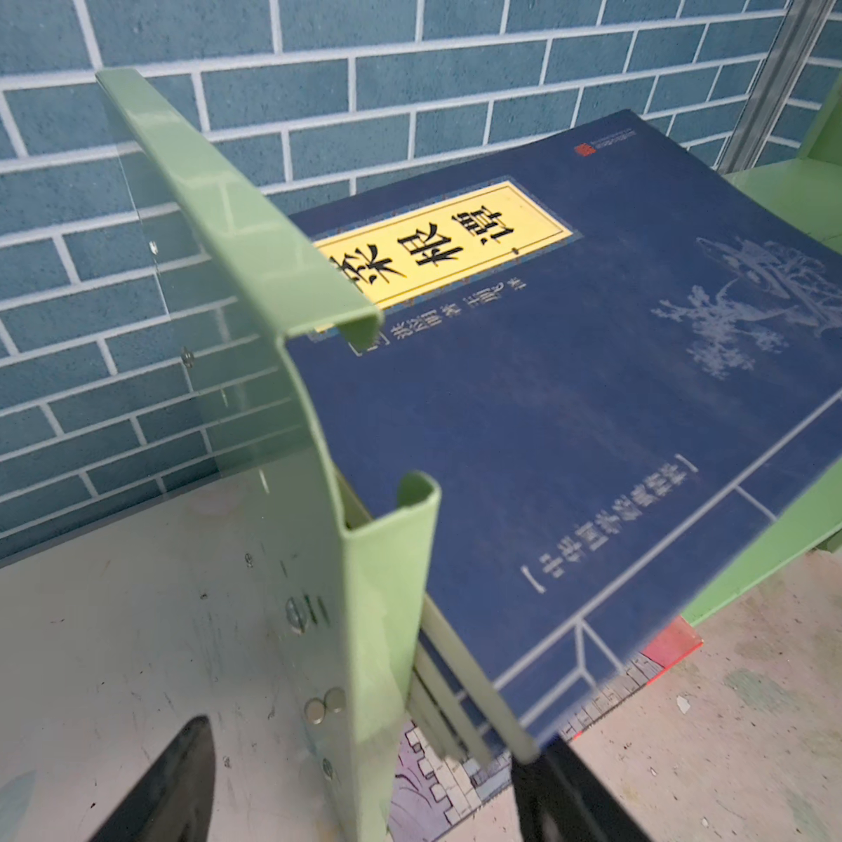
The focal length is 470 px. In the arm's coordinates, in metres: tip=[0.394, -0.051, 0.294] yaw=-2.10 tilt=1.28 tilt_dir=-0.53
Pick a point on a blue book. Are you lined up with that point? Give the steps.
Blue book: pixel (633, 361)
Going straight down, the gripper lands at: (356, 735)
Offset right in the picture: about 0.074 m
Offset up in the picture: about 0.072 m
Picture right, in the arm's axes = (cos(yaw), sin(yaw)) = (cos(-2.10), sin(-2.10)) = (-0.505, -0.863)
Picture up, in the arm's axes = (-sin(yaw), cos(yaw)) = (0.863, -0.505)
Move = offset right * picture right + offset up * picture up = 0.074 * (-0.505, -0.863) + 0.072 * (0.863, -0.505) = (0.025, -0.100) m
Goal = tip + move = (0.394, -0.051) + (0.025, -0.100) = (0.419, -0.151) m
Distance to move = sqrt(0.025^2 + (-0.100)^2) = 0.103 m
Lined up (within 0.02 m)? 0.103 >= 0.02, so no
